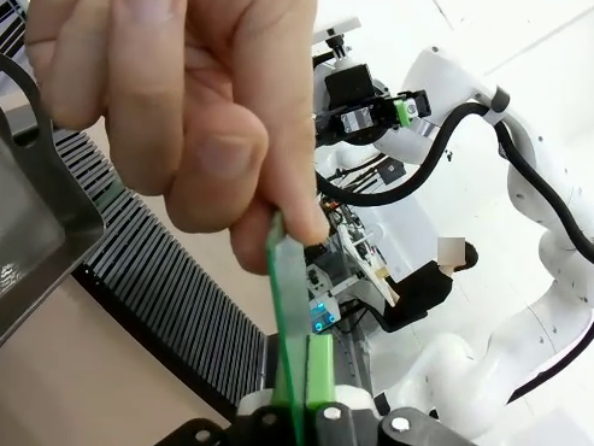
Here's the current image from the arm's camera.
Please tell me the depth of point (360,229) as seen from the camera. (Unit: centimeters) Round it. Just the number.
268
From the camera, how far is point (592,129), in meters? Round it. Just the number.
4.03
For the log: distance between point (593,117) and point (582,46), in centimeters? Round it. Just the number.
81
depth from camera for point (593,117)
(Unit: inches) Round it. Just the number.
156
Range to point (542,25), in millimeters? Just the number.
3546
